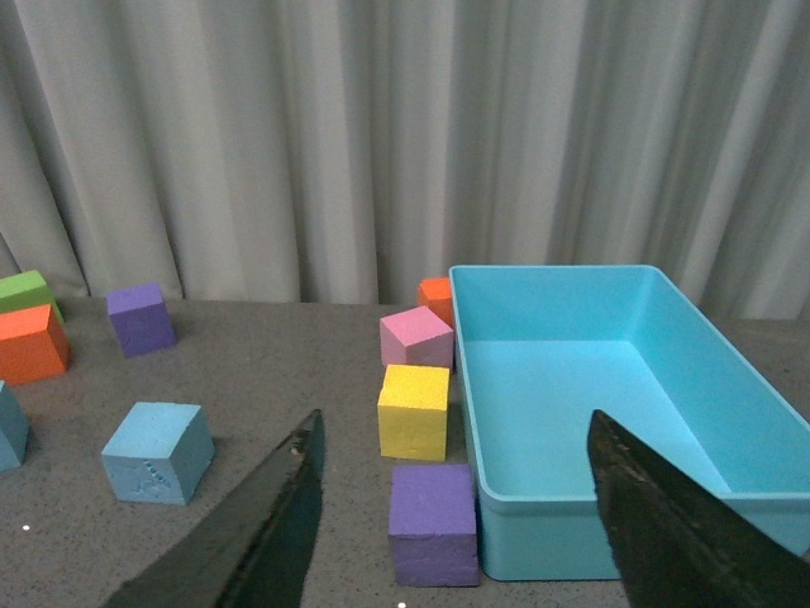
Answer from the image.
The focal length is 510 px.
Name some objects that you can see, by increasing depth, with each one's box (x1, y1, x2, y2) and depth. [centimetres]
1. purple block: [389, 465, 480, 586]; 33.3 cm
2. light blue block: [101, 402, 214, 504]; 39.5 cm
3. yellow block: [377, 365, 449, 461]; 43.7 cm
4. light blue block: [0, 380, 29, 471]; 46.9 cm
5. pink block: [380, 307, 454, 369]; 52.9 cm
6. orange block: [0, 304, 70, 385]; 55.1 cm
7. purple block: [106, 282, 176, 357]; 59.2 cm
8. orange block: [418, 277, 454, 329]; 60.5 cm
9. gray curtain: [0, 0, 810, 318]; 60.6 cm
10. blue plastic bin: [451, 266, 810, 580]; 61.5 cm
11. green block: [0, 270, 63, 323]; 62.1 cm

